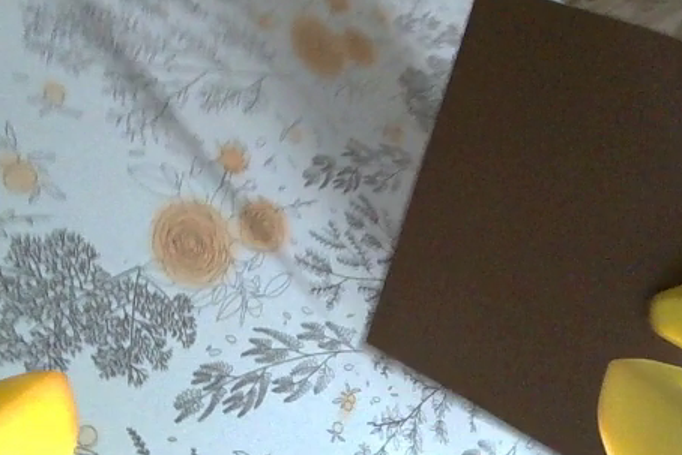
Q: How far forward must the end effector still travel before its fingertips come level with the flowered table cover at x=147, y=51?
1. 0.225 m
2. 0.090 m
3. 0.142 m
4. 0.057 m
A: 1.
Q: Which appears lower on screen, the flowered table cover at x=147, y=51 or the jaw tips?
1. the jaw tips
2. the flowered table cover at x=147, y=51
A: 1.
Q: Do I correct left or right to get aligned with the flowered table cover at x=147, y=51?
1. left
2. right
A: 1.
